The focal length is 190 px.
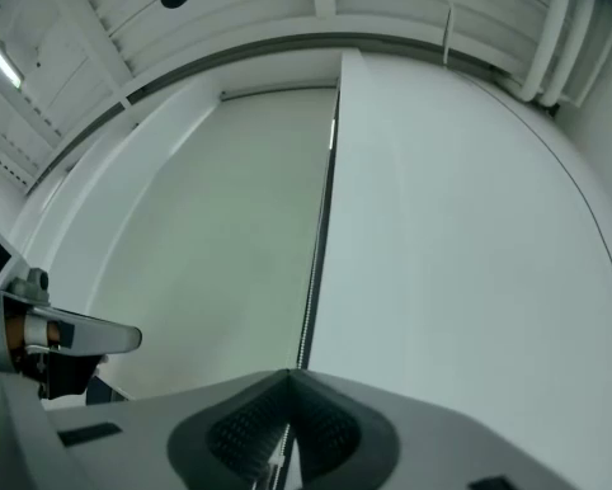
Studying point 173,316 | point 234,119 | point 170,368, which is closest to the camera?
point 170,368

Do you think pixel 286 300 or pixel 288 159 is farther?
pixel 288 159

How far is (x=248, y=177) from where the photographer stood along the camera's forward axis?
2.085ft

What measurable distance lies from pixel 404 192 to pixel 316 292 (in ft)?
0.89

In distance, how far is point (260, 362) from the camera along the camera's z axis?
1.131ft

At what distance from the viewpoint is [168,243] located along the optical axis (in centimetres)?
52.5

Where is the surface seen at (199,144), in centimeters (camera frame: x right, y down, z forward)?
(-48.9, -49.5, 80.1)

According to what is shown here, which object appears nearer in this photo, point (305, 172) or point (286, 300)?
point (286, 300)

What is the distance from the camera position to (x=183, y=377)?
0.33 meters

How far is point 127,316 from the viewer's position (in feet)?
1.33

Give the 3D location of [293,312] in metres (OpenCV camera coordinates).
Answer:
(-0.026, 0.149, 0.401)

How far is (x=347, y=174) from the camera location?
275mm

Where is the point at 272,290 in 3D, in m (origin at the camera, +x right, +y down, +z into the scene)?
(-0.078, 0.104, 0.431)

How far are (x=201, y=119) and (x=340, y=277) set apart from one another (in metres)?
1.24

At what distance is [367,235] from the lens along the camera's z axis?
221 mm

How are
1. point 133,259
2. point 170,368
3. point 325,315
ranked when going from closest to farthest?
point 325,315, point 170,368, point 133,259

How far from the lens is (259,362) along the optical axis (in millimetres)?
345

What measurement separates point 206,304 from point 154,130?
0.82 m

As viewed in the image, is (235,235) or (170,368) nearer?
(170,368)

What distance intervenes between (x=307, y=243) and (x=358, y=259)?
0.29 metres

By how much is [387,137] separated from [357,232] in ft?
0.76

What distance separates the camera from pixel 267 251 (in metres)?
0.48

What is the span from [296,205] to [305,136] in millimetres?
371
